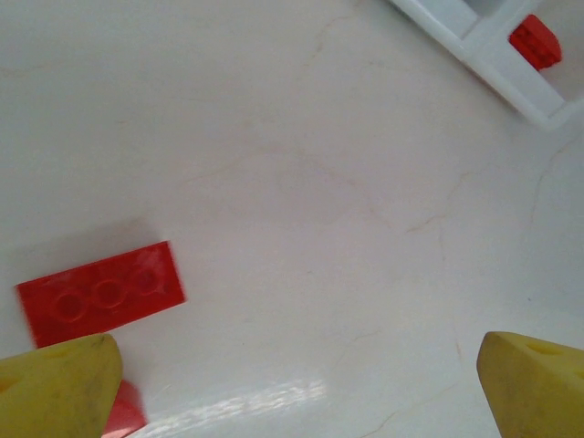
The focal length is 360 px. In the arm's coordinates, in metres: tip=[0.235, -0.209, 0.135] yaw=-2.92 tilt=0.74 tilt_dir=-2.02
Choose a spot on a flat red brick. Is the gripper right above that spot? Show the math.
Flat red brick: pixel (100, 294)
Going straight down, the gripper lands at: (192, 303)
Offset right in the image ≈ -0.045 m
Offset up in the image ≈ 0.009 m
Image right, in the arm's axes = (cos(yaw), sin(yaw)) = (cos(-2.92), sin(-2.92)) = (-0.976, -0.220)
Image up, in the arm's axes = (-sin(yaw), cos(yaw)) = (0.220, -0.976)
Move = offset right × image right + offset up × image up = -0.045 × (-0.976, -0.220) + 0.009 × (0.220, -0.976) = (0.046, 0.001) m
Goal = tip + move = (0.235, -0.209) + (0.046, 0.001) = (0.281, -0.208) m
Length of the move = √(0.046² + 0.001²) = 0.046 m
Lined up (within 0.02 m)? 0.046 ≥ 0.02, so no
